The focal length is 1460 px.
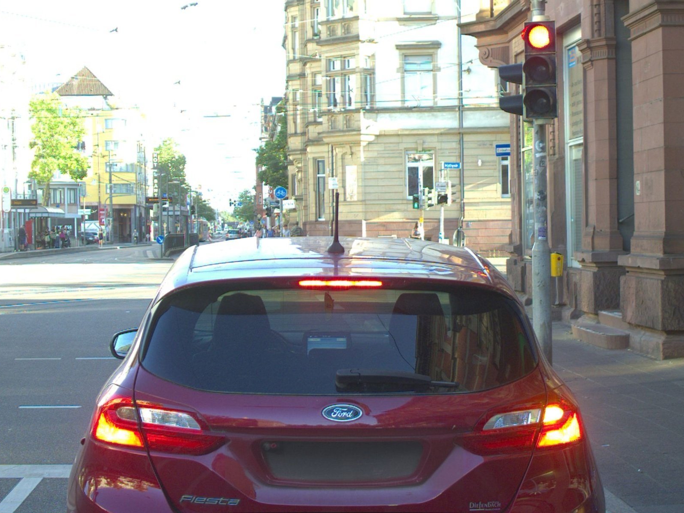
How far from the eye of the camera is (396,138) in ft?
206

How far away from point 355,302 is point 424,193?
2312 inches

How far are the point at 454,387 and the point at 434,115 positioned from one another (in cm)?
5881

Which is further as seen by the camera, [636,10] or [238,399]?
[636,10]

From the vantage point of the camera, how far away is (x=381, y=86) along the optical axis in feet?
206

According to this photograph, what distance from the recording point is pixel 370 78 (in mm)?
62110

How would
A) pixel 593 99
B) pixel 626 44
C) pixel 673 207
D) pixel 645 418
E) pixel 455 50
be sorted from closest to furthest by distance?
pixel 645 418 → pixel 673 207 → pixel 626 44 → pixel 593 99 → pixel 455 50

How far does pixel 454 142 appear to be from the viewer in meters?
62.6

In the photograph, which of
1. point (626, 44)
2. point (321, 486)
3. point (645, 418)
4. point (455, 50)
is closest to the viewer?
point (321, 486)

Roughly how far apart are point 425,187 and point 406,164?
1.29 metres

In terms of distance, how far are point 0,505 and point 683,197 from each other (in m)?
8.56

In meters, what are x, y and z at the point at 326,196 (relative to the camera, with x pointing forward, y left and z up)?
(69.81, 0.71, 2.83)

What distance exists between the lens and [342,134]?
63236 millimetres

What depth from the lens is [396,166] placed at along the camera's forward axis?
6277 centimetres

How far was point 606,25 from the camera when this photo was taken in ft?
56.9

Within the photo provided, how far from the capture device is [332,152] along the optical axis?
69.4m

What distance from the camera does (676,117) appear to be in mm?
14493

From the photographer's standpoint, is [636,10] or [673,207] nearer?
[673,207]

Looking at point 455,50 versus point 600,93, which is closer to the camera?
point 600,93

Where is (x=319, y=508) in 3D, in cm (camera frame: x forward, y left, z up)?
(421, 7, -72)

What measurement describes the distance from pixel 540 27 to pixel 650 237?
7.95m

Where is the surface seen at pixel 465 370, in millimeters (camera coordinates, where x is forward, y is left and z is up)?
(4294, -361, -331)

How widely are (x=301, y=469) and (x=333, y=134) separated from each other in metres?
59.7
